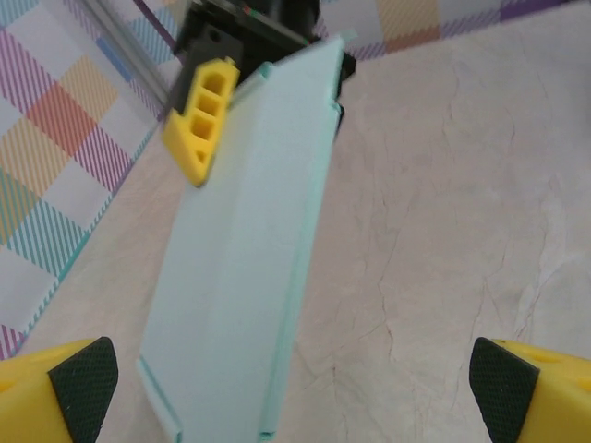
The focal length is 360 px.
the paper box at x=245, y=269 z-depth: 13.2 cm
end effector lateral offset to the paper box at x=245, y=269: left: 1.7 cm
